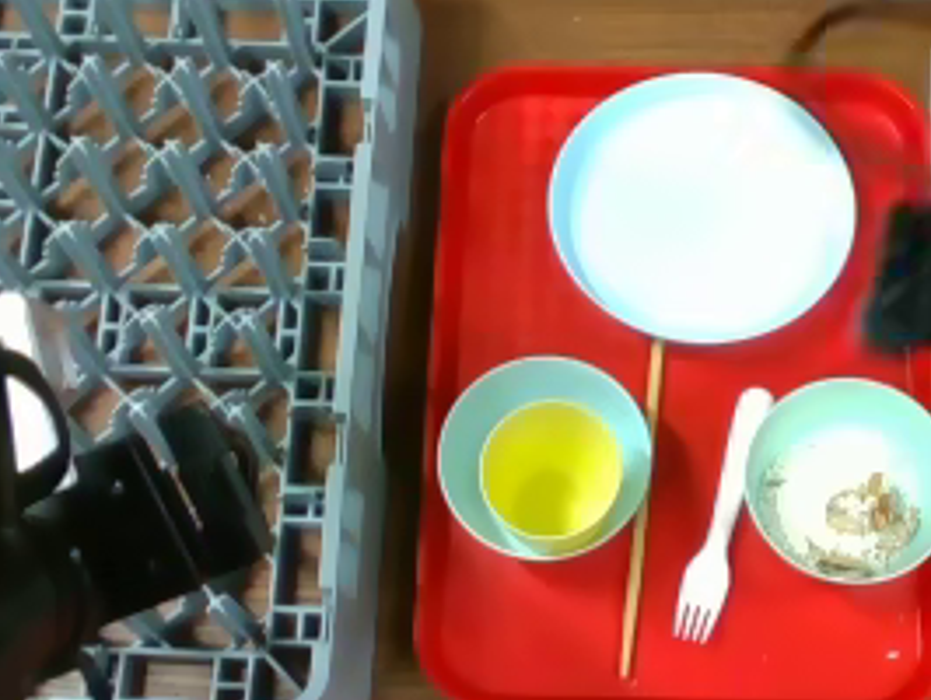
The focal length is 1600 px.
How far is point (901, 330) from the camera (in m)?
0.674
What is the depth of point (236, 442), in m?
0.674
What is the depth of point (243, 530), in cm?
62.3
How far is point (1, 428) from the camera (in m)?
0.514
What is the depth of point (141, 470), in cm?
60.0
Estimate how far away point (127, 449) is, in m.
0.598
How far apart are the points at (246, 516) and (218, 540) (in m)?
0.016
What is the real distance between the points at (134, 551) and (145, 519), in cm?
1.4
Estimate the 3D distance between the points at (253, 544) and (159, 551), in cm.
3.6
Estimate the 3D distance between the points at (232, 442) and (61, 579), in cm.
12.4
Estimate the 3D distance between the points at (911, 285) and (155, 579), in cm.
32.9
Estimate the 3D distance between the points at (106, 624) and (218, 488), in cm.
6.8
